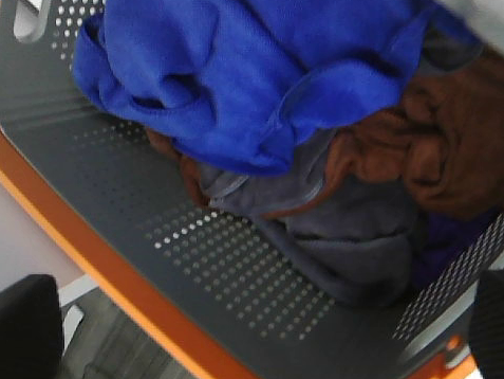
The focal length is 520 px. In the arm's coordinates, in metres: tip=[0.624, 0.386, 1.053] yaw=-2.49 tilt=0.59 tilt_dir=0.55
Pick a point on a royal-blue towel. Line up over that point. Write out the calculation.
Royal-blue towel: pixel (249, 42)
Spot straight below the gripper: (502, 110)
Gap right in the image ≈ -0.166 m
Gap up in the image ≈ 0.041 m
Image right, in the arm's axes = (cos(yaw), sin(yaw)) = (cos(-2.49), sin(-2.49)) = (-0.795, -0.606)
Image up, in the arm's axes = (-sin(yaw), cos(yaw)) = (0.606, -0.795)
Move = gap right × image right + gap up × image up = -0.166 × (-0.795, -0.606) + 0.041 × (0.606, -0.795) = (0.157, 0.068) m
Goal = tip + move = (0.624, 0.386) + (0.157, 0.068) = (0.781, 0.454) m
Length of the move = √(0.157² + 0.068²) = 0.171 m
Already lined up (within 0.02 m)? 0.171 ≥ 0.02, so no
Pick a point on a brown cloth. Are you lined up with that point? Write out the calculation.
Brown cloth: pixel (448, 144)
Spot straight below the gripper: (502, 110)
Gap right in the image ≈ -0.031 m
Gap up in the image ≈ -0.028 m
Image right, in the arm's axes = (cos(yaw), sin(yaw)) = (cos(-2.49), sin(-2.49)) = (-0.795, -0.606)
Image up, in the arm's axes = (-sin(yaw), cos(yaw)) = (0.606, -0.795)
Move = gap right × image right + gap up × image up = -0.031 × (-0.795, -0.606) + (-0.028) × (0.606, -0.795) = (0.008, 0.041) m
Goal = tip + move = (0.624, 0.386) + (0.008, 0.041) = (0.632, 0.427) m
Length of the move = √(0.008² + 0.041²) = 0.042 m
Lined up (within 0.02 m)? 0.042 ≥ 0.02, so no
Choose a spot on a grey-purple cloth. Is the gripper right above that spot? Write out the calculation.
Grey-purple cloth: pixel (353, 233)
Spot straight below the gripper: (502, 110)
Gap right in the image ≈ -0.087 m
Gap up in the image ≈ -0.101 m
Image right, in the arm's axes = (cos(yaw), sin(yaw)) = (cos(-2.49), sin(-2.49)) = (-0.795, -0.606)
Image up, in the arm's axes = (-sin(yaw), cos(yaw)) = (0.606, -0.795)
Move = gap right × image right + gap up × image up = -0.087 × (-0.795, -0.606) + (-0.101) × (0.606, -0.795) = (0.008, 0.133) m
Goal = tip + move = (0.624, 0.386) + (0.008, 0.133) = (0.632, 0.519) m
Length of the move = √(0.008² + 0.133²) = 0.133 m
Lined up (within 0.02 m)? 0.133 ≥ 0.02, so no
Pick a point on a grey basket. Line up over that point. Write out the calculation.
Grey basket: pixel (90, 164)
Spot straight below the gripper: (502, 110)
Gap right in the image ≈ -0.282 m
Gap up in the image ≈ -0.059 m
Image right, in the arm's axes = (cos(yaw), sin(yaw)) = (cos(-2.49), sin(-2.49)) = (-0.795, -0.606)
Image up, in the arm's axes = (-sin(yaw), cos(yaw)) = (0.606, -0.795)
Move = gap right × image right + gap up × image up = -0.282 × (-0.795, -0.606) + (-0.059) × (0.606, -0.795) = (0.188, 0.218) m
Goal = tip + move = (0.624, 0.386) + (0.188, 0.218) = (0.812, 0.604) m
Length of the move = √(0.188² + 0.218²) = 0.288 m
Already lined up (within 0.02 m)? 0.288 ≥ 0.02, so no
